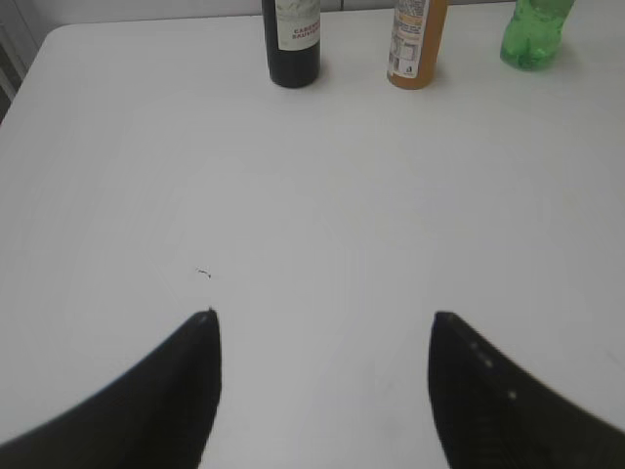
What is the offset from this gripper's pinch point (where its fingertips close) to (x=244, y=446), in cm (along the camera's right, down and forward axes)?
(-4.7, 11.1, 18.7)

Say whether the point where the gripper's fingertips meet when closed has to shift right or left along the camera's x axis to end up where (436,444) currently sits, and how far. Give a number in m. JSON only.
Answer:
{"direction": "right", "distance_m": 0.074}

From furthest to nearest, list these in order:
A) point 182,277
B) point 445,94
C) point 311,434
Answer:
point 445,94 > point 182,277 > point 311,434

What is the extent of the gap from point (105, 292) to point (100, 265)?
0.03m

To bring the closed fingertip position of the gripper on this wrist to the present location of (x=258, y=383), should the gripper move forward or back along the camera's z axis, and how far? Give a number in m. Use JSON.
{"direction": "forward", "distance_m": 0.212}

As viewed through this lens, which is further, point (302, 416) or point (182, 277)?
point (182, 277)

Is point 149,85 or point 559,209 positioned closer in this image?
point 559,209

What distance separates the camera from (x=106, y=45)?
59.4 centimetres

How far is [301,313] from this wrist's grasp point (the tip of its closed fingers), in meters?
0.25

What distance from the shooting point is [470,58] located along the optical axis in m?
0.59

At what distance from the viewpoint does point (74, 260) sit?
395 mm

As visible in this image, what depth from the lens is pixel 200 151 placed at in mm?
479

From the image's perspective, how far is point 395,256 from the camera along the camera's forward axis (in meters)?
0.40

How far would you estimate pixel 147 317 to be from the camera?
0.36 meters

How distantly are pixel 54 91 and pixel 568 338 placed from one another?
1.825 ft

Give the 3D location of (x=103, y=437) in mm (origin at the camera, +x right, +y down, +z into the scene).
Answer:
(-30, 30, 68)

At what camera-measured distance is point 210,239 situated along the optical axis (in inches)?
16.15

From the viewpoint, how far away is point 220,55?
58.9cm

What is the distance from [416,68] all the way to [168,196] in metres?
0.30

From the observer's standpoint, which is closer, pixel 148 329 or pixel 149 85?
pixel 148 329

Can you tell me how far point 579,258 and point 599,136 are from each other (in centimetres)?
17.1

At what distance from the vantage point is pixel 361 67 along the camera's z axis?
57.6cm

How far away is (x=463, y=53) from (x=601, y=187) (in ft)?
0.80

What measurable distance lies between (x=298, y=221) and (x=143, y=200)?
14.3 centimetres

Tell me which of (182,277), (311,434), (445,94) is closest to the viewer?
(311,434)

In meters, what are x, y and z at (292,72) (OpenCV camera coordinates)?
(-0.026, -0.164, 0.533)

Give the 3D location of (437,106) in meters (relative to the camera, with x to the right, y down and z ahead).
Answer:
(0.134, -0.125, 0.527)
